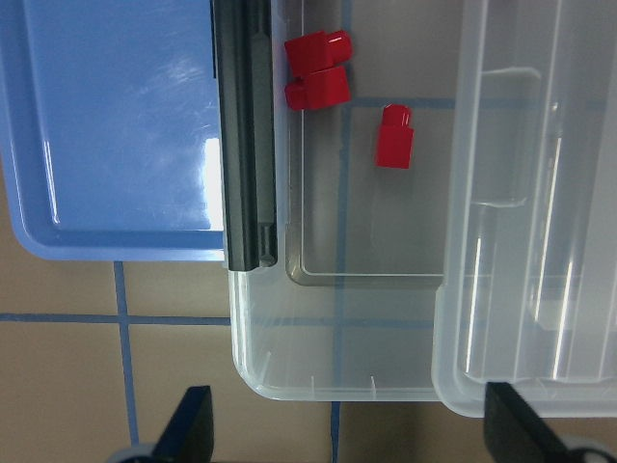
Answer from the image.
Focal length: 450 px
[request] Does reaching the small red block near (395, 140) mean moving the hand left or right? Answer in a sentence.
[reply] It's right for the small red block near (395, 140).
[request] Going 20 centimetres along the direction the fingers point: short of the small red block near (395, 140) still? True or false?
[reply] true
